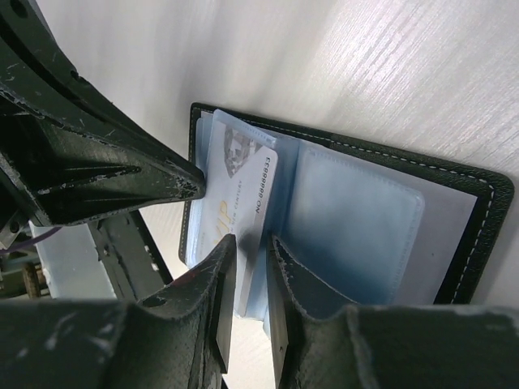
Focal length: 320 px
Query: State the distance between the gripper fingertips and the small black folding card holder at x=491, y=219. No need to be exact. Say it as you would aloud.
Result: Ninety-three millimetres
Query: Estimate the camera's range to the pale-blue plastic credit card at x=243, y=182. No need to be exact. Say it as you would aloud.
Result: One hundred forty-nine millimetres
Query: Which direction and how far sideways to align the fingertips with the pale-blue plastic credit card at x=243, y=182? No need to be exact. Say it as you would aloud.
Result: Left by four millimetres
